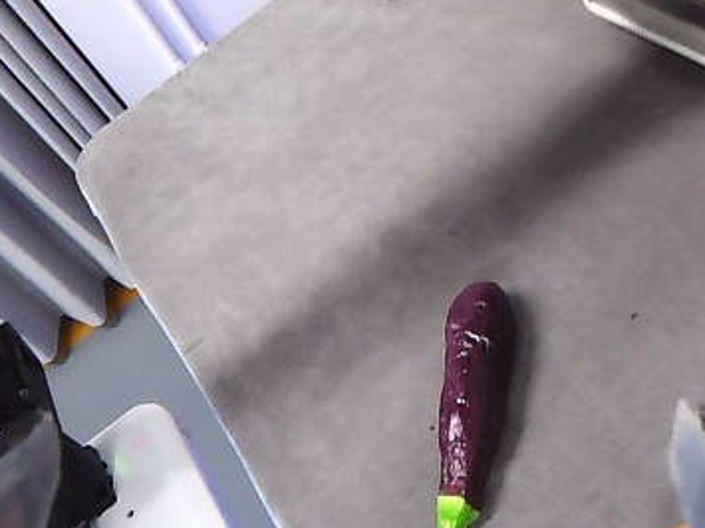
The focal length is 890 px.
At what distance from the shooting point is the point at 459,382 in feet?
1.746

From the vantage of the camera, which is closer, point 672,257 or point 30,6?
point 672,257

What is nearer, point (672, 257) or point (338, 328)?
point (672, 257)

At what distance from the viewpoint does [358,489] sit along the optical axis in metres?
0.560

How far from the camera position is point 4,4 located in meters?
1.427

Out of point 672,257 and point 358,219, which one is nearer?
point 672,257

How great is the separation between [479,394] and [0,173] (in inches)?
52.38

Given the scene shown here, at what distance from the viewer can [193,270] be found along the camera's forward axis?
2.420 feet

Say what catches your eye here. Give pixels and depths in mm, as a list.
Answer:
- eggplant (473, 384): 530 mm

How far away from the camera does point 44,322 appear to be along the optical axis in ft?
6.057

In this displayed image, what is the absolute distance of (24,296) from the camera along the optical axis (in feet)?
5.905

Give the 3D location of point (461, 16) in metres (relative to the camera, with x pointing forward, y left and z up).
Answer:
(0.784, -0.096, 0.218)

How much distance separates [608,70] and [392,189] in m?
0.187

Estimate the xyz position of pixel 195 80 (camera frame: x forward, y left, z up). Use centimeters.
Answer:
(89.5, 15.6, 18.3)

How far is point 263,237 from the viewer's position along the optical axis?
72.8 centimetres

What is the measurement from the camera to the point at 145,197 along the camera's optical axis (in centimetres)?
81.9

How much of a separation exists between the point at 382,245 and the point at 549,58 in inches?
8.08

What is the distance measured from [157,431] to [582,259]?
32.7cm
